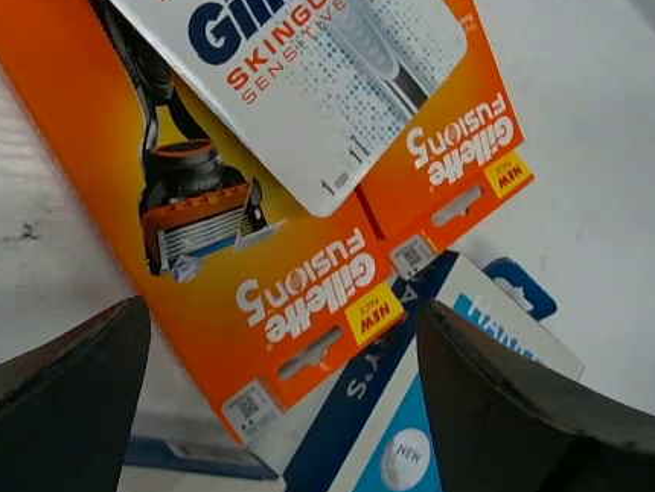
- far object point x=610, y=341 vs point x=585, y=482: point x=610, y=341
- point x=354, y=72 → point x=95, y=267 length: 0.12 meters
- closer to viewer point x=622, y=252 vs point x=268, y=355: point x=268, y=355
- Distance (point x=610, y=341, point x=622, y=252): 0.06 meters
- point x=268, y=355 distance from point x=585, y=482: 0.19 meters
